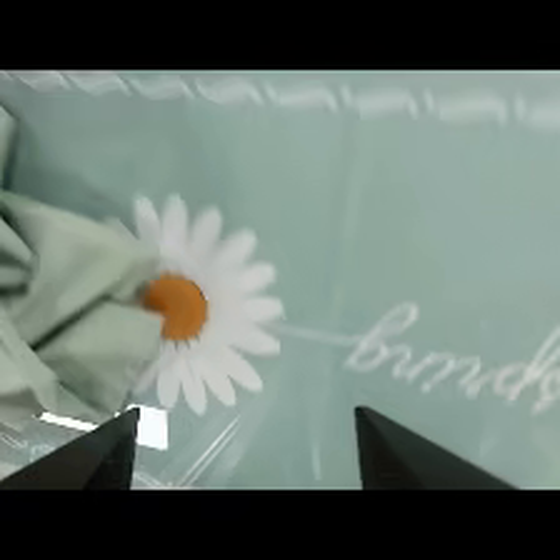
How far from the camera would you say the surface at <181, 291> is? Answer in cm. 31.4 centimeters
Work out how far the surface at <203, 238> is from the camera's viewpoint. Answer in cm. 30.0 centimeters
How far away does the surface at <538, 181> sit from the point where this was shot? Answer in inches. 9.3 inches
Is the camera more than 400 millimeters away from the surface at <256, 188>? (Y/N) N
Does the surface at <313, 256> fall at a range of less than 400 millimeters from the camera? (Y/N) Y
